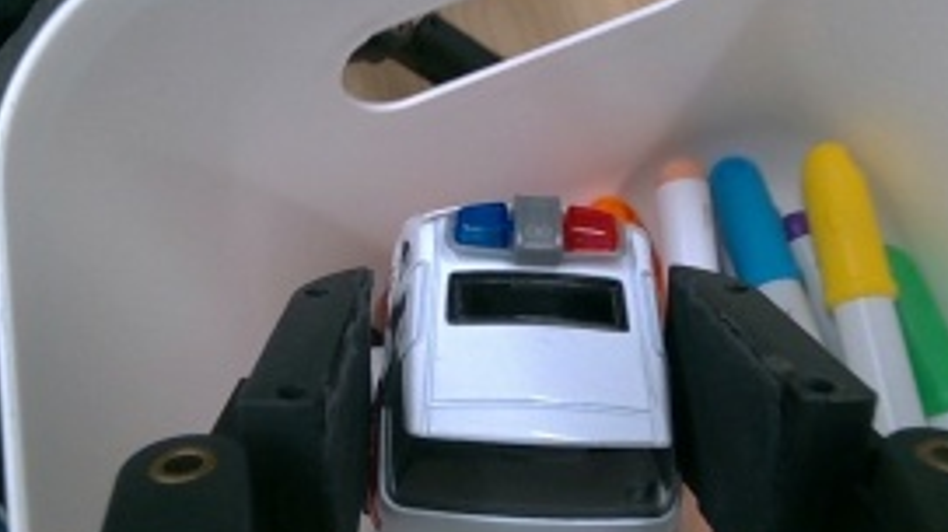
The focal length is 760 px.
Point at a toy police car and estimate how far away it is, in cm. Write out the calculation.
Pixel: (522, 470)
Endpoints: (384, 398), (667, 413)
Apparent span = sqrt((667 - 384)^2 + (413 - 398)^2) = 283 px
True span: about 3.3 cm
Depth = focal length * true span / apparent span = 760 * 3.3 / 283 = 8.9 cm
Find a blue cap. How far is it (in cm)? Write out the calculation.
Pixel: (750, 225)
Endpoints: (726, 158), (769, 281)
Apparent span = sqrt((769 - 726)^2 + (281 - 158)^2) = 130 px
True span: about 3.6 cm
Depth = focal length * true span / apparent span = 760 * 3.6 / 130 = 21.0 cm
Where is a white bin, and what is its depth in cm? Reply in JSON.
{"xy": [942, 5], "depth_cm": 15.2}
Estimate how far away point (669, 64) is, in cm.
17.4
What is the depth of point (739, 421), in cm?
8.0
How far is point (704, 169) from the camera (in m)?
0.213
